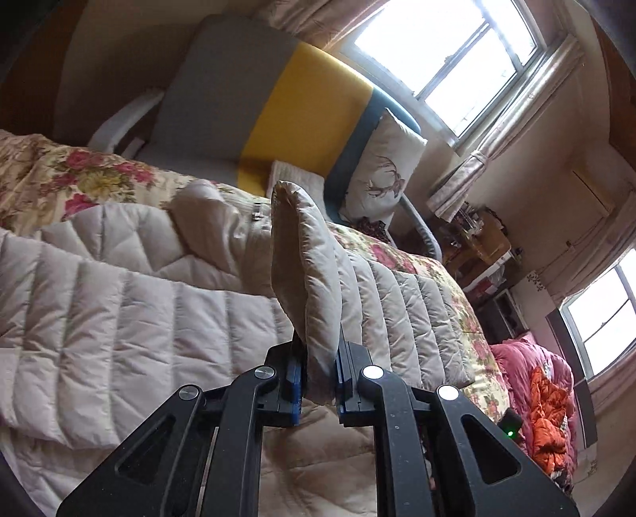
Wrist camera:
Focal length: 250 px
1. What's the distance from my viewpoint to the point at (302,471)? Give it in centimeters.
around 15.3 centimeters
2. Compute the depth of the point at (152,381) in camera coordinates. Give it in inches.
around 4.9 inches
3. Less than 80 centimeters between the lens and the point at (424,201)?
no
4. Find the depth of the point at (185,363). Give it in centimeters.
around 14.7 centimeters
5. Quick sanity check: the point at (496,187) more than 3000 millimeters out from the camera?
no
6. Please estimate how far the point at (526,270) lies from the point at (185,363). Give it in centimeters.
around 351.5 centimeters
